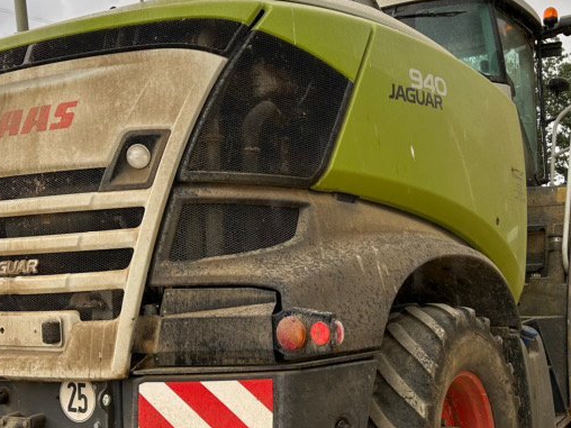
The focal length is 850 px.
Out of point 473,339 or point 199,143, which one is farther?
point 473,339

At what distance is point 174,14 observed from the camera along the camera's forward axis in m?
2.69

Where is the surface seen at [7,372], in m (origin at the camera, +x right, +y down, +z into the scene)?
(-0.86, 0.49, 2.63)

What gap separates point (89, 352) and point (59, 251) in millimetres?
354

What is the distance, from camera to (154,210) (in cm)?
248

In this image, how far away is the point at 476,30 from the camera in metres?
4.78

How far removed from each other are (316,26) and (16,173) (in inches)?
42.9

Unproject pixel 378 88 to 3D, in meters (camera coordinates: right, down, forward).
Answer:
(0.32, -0.43, 2.92)

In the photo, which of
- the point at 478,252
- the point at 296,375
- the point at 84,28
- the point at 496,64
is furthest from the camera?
the point at 496,64

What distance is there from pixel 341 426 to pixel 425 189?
996 mm

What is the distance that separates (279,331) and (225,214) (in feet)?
1.37

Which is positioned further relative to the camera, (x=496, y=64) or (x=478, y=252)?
(x=496, y=64)

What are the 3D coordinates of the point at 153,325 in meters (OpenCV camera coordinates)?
(-0.38, 0.32, 2.44)

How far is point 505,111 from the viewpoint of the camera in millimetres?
3999

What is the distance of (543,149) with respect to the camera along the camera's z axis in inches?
207

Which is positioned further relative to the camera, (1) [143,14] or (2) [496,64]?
(2) [496,64]

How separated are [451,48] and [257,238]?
2.60 metres

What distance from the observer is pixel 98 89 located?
2.69 meters

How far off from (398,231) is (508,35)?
2.48 metres

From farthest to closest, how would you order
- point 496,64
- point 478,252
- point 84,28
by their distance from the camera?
point 496,64, point 478,252, point 84,28

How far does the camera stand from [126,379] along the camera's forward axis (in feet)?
8.03

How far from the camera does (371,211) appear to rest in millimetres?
2865

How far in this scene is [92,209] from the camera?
2.57 m
